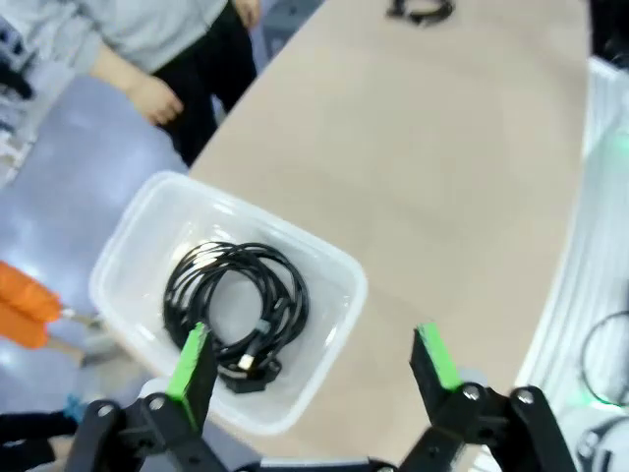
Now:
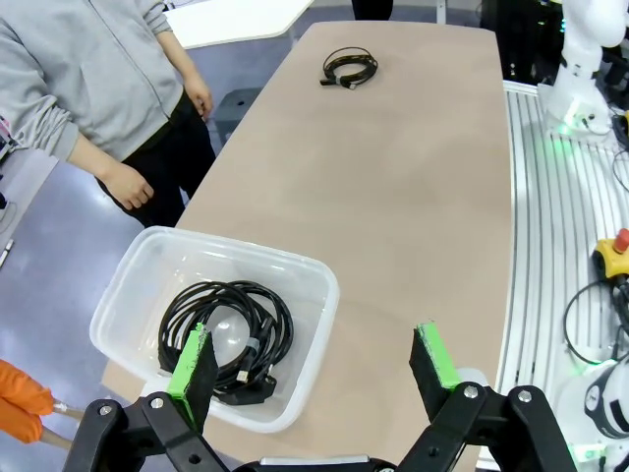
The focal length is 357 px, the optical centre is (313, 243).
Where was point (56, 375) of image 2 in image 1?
[68, 272]
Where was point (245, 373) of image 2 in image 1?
[250, 358]
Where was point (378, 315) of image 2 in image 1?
[403, 310]
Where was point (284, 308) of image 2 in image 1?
[302, 285]
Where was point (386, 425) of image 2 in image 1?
[385, 429]
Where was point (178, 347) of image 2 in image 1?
[184, 307]
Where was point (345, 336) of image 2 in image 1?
[363, 327]
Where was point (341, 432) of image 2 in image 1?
[338, 426]
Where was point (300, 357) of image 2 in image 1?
[312, 344]
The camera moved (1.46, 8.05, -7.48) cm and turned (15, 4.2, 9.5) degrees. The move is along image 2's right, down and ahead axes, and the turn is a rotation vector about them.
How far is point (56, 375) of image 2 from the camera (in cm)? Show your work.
Match in image 1: (68, 272)
Lens distortion: too large to triangulate
Estimated depth ≈ 152.9 cm
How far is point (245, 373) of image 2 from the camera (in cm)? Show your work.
Match in image 1: (250, 358)
Lens distortion: too large to triangulate
Estimated depth ≈ 40.8 cm
